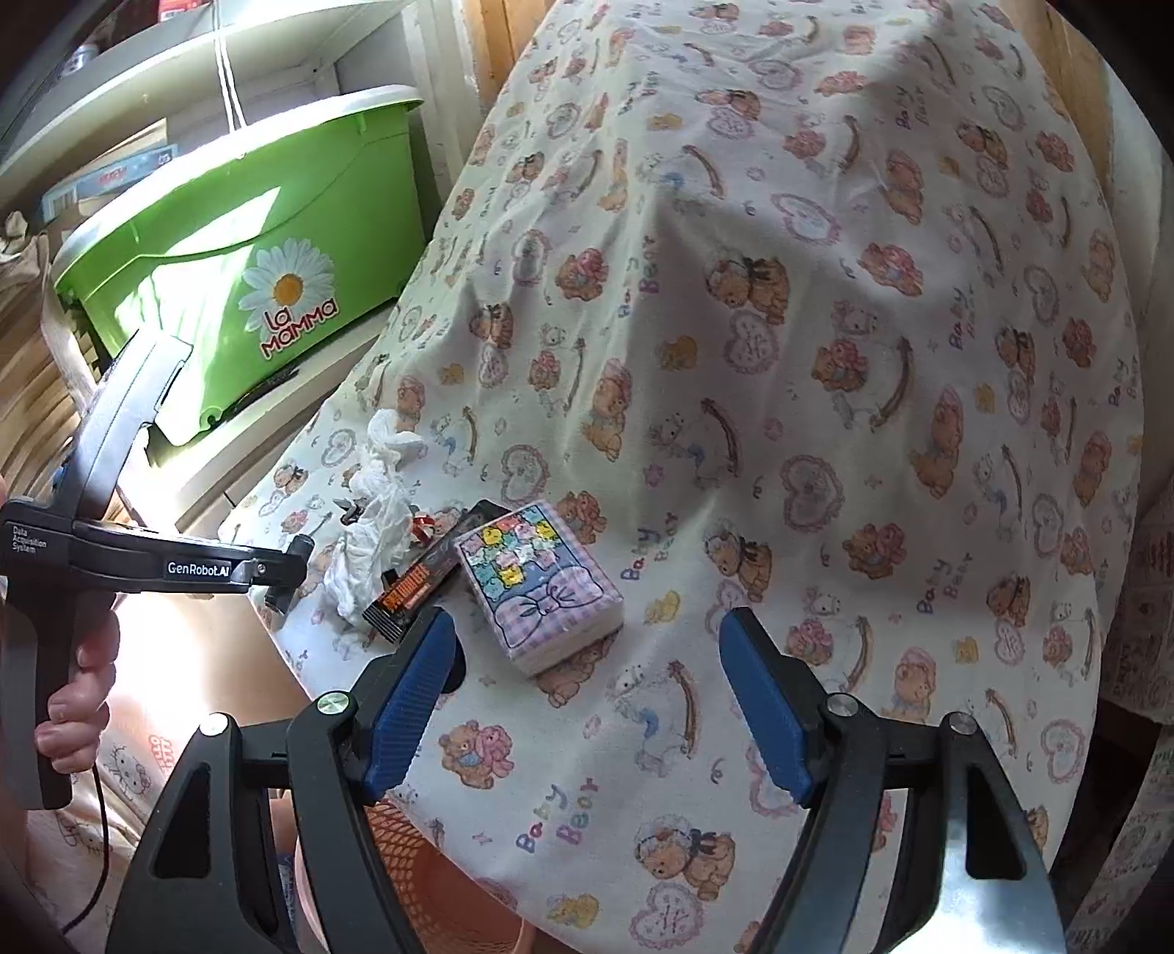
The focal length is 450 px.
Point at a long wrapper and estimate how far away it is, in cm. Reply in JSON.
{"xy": [422, 580], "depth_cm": 21.5}
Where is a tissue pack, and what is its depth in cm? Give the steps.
Location: (539, 584)
Opposite edges: (485, 613), (588, 554)
Span in the image = sqrt((588 - 485)**2 + (613 - 554)**2) = 119 px
True span ~ 5.1 cm
Depth = focal length * true span / span in the image = 450 * 5.1 / 119 = 19.3 cm
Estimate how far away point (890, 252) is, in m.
0.147
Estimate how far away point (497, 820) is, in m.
0.143
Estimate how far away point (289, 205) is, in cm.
31.0
